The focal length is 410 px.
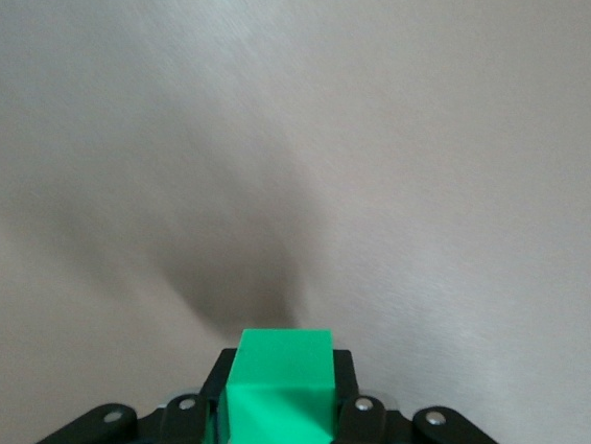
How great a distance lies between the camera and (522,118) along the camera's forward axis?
0.603ft

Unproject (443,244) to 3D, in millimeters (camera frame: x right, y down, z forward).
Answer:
(72, 11, 193)

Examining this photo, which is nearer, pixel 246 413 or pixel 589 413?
pixel 246 413

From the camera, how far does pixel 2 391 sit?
0.20 m

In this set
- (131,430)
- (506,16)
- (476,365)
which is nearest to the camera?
(131,430)

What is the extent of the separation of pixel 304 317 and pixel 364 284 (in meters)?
0.03

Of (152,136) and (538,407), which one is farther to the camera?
(538,407)

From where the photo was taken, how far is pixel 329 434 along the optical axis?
0.419 ft

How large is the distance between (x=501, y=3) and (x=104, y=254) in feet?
0.70

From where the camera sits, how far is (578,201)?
0.624ft

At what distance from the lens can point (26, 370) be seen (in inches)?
7.91

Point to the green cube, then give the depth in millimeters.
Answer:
[283, 398], 126 millimeters

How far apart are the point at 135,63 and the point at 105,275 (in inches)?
3.84

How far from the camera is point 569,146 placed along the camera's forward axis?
186 millimetres

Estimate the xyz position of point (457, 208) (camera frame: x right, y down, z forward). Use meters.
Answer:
(0.078, -0.006, 0.191)

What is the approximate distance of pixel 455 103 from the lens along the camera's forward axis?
18.3cm

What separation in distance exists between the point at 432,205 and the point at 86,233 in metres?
0.16

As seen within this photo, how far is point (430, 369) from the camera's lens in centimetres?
20.4
